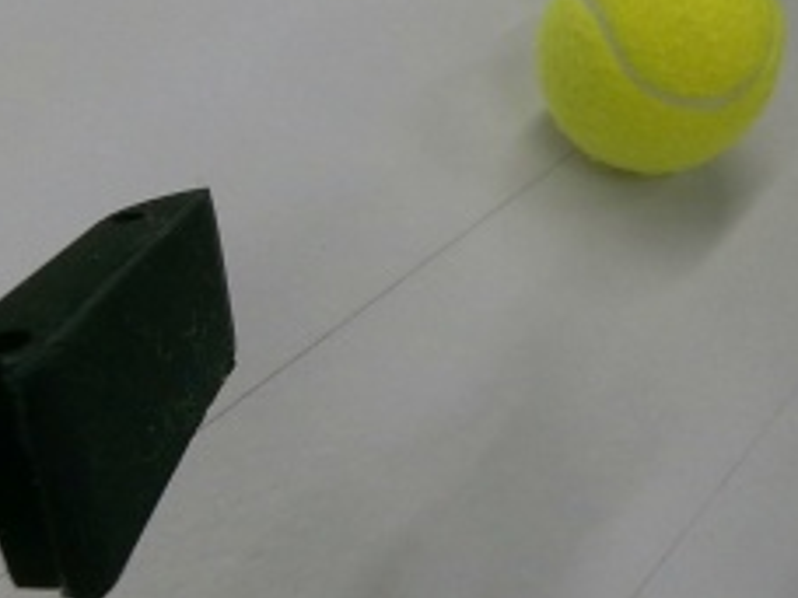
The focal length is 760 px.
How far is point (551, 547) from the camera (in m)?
0.161
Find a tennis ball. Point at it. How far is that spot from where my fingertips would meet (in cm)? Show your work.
Where the fingertips would meet: pixel (540, 261), depth ≈ 10.8 cm
Tennis ball: pixel (663, 22), depth ≈ 17.9 cm
Forward = object depth - fingertip depth = 17.9 - 10.8 = 7.1 cm
Right of the fingertips ≈ 3.2 cm
Down from the fingertips ≈ -6.0 cm
Distance = sqrt(forward^2 + right^2 + down^2) = sqrt(7.1^2 + 3.2^2 + (-6.0)^2) = 9.8 cm
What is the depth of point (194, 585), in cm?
14.9
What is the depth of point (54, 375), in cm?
6.4
